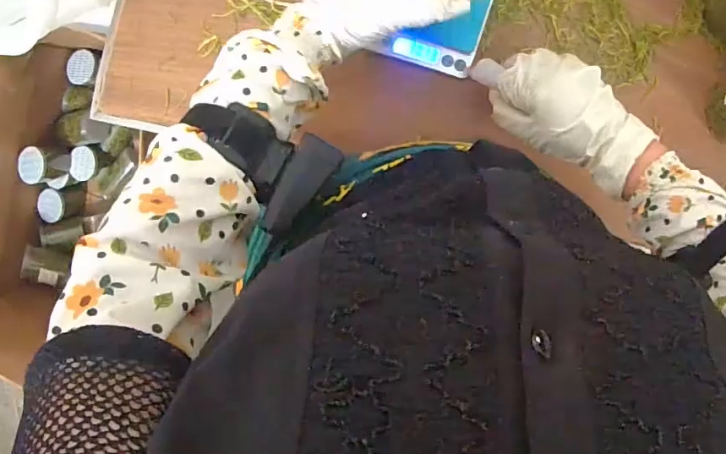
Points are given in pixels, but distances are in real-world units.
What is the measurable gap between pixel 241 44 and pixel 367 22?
0.283ft

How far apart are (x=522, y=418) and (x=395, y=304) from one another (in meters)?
0.058

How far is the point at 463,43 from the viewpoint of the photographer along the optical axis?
45.9 cm

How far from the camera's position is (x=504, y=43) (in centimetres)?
46.8

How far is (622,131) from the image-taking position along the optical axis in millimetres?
361

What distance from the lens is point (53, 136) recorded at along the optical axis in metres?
1.123

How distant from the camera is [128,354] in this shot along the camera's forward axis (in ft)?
0.670

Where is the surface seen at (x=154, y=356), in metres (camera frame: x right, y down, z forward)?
(-0.091, 0.054, 0.207)

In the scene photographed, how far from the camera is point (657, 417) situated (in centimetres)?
15.0

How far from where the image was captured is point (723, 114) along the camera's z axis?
1.443 feet

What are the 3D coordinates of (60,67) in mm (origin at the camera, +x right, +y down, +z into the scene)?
(-738, -380, 1059)

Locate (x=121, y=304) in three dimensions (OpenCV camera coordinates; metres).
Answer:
(-0.119, 0.036, 0.233)

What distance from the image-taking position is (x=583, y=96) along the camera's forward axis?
380 mm

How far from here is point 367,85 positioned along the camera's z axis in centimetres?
47.8
